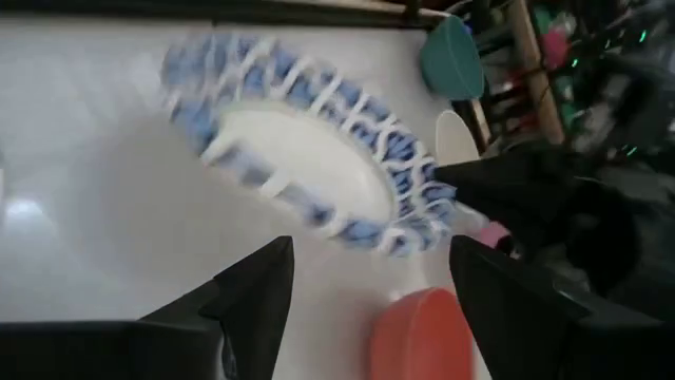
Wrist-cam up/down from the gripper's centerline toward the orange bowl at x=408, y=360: down
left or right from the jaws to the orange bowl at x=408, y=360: right
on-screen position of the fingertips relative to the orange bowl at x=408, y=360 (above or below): above
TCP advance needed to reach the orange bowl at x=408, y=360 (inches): 6
